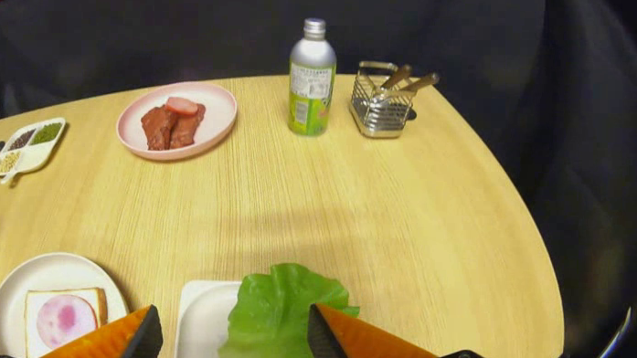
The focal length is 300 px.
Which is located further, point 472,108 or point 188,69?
point 472,108

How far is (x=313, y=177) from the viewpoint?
0.38 m

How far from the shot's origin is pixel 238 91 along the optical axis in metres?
0.52

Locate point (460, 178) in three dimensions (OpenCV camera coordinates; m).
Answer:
(0.209, -0.003, 0.404)

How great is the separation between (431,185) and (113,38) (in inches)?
27.74

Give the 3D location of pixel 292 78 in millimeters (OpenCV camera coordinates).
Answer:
(-27, -150, 370)

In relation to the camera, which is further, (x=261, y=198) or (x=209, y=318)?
(x=261, y=198)

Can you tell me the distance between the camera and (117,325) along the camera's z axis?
93 millimetres

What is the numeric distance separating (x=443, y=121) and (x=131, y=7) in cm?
66.3

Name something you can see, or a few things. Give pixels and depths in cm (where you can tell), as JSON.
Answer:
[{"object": "round pale wooden table", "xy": [282, 206], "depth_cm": 34.8}, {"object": "small white square tray", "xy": [202, 334], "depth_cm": 22.9}, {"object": "divided condiment dish", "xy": [31, 146], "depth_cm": 35.8}, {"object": "round white plate", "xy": [13, 302], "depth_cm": 17.7}, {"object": "wire cutlery holder", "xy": [380, 103]}, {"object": "green-labelled bottle", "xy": [312, 78], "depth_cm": 35.8}]

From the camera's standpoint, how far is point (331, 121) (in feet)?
1.54

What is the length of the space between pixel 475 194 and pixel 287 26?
49.1 cm

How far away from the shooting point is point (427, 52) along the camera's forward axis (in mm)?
615

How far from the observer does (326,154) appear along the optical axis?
0.41 m

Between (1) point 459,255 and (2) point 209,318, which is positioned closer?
(2) point 209,318

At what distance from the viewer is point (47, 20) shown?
384mm

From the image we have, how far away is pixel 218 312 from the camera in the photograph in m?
0.25

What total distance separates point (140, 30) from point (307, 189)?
0.53 metres
